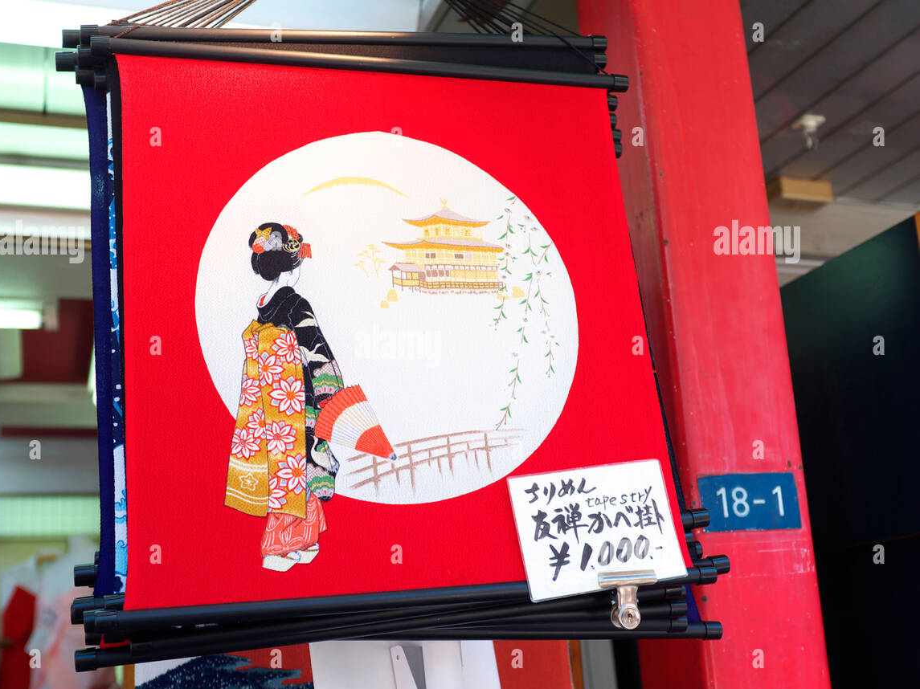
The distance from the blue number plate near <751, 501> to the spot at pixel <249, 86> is 0.75 m.
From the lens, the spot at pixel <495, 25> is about 1.36 m away.
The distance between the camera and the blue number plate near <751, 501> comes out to 1.49 m.
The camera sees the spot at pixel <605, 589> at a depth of 1.15 m.
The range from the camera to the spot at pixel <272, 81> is 1.24 m.
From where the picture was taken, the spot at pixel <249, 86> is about 1.23 m away.
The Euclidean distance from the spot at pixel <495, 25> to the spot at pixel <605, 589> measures 0.62 m.
